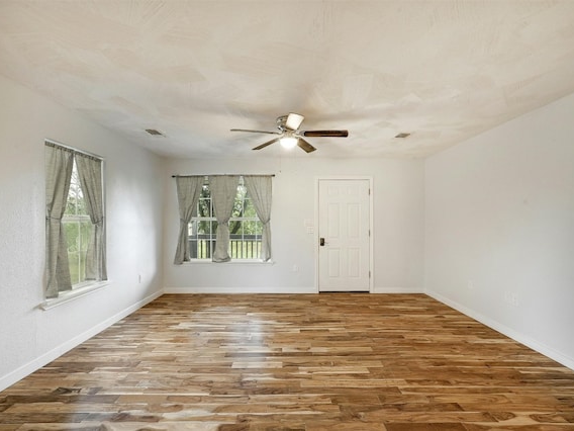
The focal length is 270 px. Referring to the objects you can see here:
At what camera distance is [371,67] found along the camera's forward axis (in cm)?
199

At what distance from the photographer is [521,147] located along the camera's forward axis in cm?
304

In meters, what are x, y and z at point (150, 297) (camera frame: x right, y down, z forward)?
(-2.26, 1.35, 4.40)

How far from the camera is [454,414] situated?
6.24 feet

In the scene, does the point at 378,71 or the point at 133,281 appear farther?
the point at 133,281

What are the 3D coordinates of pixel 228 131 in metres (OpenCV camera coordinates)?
(-0.73, -1.06, 3.38)

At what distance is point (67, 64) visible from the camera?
1.92 m

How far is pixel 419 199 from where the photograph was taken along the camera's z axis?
5.03 meters

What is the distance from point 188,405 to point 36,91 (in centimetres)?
291

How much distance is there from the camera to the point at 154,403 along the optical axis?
1.96 m

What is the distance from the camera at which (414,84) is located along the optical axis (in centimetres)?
225

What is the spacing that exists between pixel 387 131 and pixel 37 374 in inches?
171

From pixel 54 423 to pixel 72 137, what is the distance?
2.51 m

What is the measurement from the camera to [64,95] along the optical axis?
240 centimetres

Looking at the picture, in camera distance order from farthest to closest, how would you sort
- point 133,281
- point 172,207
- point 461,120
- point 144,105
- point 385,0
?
point 172,207 → point 133,281 → point 461,120 → point 144,105 → point 385,0

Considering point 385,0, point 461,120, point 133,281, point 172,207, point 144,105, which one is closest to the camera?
point 385,0

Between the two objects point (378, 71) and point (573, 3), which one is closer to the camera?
point (573, 3)

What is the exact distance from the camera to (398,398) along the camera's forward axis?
2066mm

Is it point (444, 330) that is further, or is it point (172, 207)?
point (172, 207)

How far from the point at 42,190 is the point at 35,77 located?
3.16ft

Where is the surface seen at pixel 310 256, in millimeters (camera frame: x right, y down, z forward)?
(431, 752, 4992)

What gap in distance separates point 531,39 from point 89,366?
4.17m

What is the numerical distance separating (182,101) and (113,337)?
2696 mm
